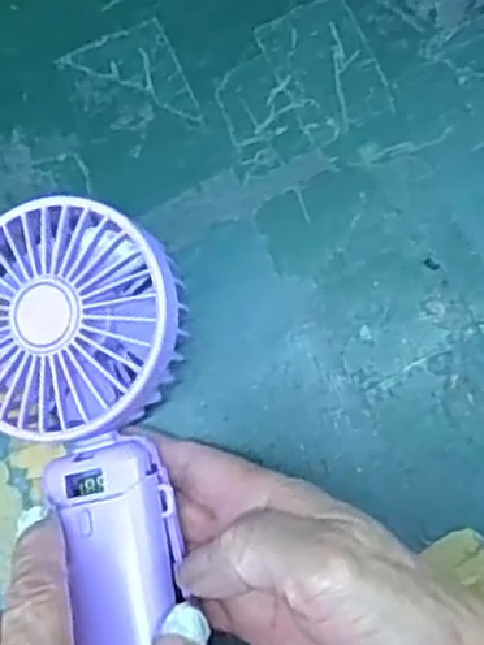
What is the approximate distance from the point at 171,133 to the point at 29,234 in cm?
8.9

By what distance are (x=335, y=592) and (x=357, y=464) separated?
0.100 meters

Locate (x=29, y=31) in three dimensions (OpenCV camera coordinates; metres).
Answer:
(-0.095, -0.130, 0.370)

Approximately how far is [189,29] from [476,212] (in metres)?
0.151

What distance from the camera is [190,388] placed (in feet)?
1.150

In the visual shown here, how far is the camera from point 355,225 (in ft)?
1.175

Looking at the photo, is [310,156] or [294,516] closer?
[294,516]

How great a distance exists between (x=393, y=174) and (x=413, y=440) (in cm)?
11.3

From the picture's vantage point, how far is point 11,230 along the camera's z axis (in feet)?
1.017

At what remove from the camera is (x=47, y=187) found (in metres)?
0.359

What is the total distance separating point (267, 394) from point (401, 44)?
0.549 ft

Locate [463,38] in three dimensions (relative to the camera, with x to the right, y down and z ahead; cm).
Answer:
(10.0, -12.8, 37.1)

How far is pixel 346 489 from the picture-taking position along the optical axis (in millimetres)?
343

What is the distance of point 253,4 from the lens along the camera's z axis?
372mm

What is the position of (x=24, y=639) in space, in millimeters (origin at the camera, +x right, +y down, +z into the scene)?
(-60, 87, 243)

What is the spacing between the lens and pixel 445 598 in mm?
260

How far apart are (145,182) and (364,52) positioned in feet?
0.376

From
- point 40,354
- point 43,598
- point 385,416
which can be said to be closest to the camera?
point 43,598

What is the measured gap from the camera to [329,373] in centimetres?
34.9

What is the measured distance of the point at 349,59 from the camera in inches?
14.53

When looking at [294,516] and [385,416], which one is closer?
[294,516]

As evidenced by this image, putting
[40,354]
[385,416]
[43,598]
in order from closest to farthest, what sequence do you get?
[43,598], [40,354], [385,416]
